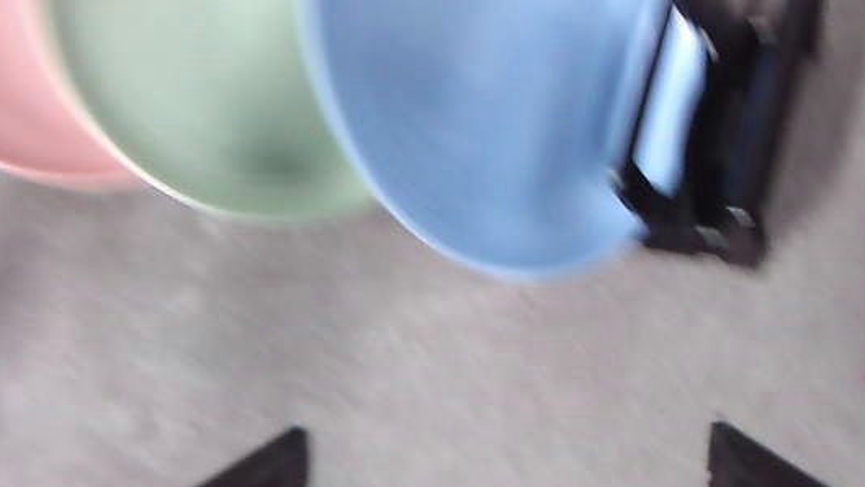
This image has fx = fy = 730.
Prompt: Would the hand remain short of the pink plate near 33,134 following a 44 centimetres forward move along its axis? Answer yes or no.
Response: No

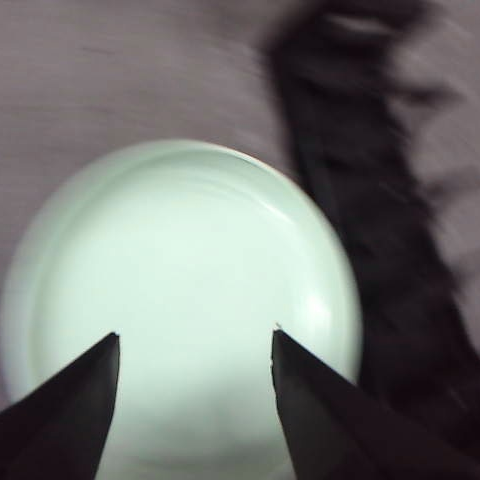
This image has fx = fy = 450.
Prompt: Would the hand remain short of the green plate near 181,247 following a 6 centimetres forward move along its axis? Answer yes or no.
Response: Yes

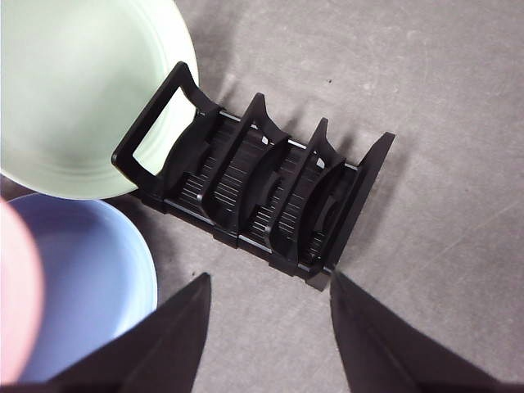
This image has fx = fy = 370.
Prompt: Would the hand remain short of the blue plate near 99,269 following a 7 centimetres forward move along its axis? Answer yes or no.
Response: Yes

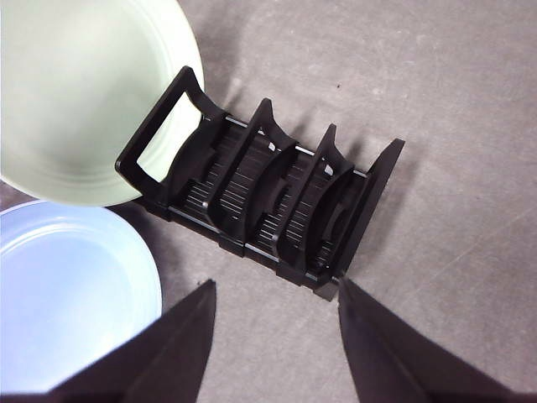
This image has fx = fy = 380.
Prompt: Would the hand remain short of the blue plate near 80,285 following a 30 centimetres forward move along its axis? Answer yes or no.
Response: No

